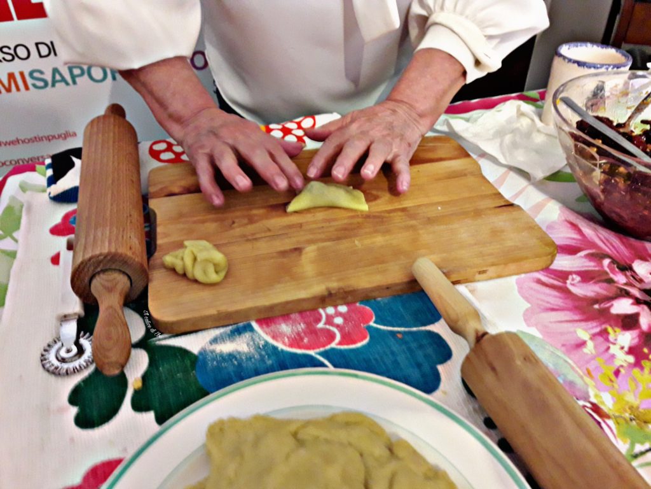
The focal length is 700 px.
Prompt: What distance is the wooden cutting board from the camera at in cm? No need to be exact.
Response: roughly 78 cm

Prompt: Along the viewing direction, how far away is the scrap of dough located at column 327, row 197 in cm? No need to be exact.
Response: roughly 82 cm

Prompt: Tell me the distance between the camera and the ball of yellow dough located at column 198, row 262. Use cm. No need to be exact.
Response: roughly 72 cm

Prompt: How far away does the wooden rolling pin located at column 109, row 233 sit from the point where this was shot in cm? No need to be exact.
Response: roughly 70 cm

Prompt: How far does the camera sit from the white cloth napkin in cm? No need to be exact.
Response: roughly 97 cm

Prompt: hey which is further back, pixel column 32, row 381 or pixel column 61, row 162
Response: pixel column 61, row 162

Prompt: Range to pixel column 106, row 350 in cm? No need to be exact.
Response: roughly 64 cm

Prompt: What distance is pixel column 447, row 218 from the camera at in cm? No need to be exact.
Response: roughly 81 cm

